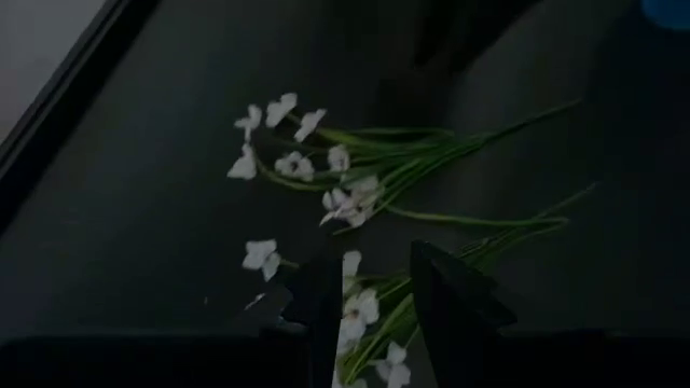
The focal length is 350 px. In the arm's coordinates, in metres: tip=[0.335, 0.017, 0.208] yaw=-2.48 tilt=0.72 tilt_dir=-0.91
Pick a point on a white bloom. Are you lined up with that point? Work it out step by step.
White bloom: pixel (278, 109)
Spot straight below the gripper: (360, 304)
Gap right in the picture: about -0.082 m
Gap up in the picture: about 0.194 m
Picture right, in the arm's axes = (cos(yaw), sin(yaw)) = (cos(-2.48), sin(-2.48)) = (-0.789, -0.614)
Picture up, in the arm's axes = (-sin(yaw), cos(yaw)) = (0.614, -0.789)
Move = gap right * picture right + gap up * picture up = -0.082 * (-0.789, -0.614) + 0.194 * (0.614, -0.789) = (0.184, -0.103) m
Target = tip + move = (0.335, 0.017) + (0.184, -0.103) = (0.519, -0.086) m
Distance to move = sqrt(0.184^2 + (-0.103)^2) = 0.211 m
Lined up (within 0.02 m)? 0.211 >= 0.02, so no
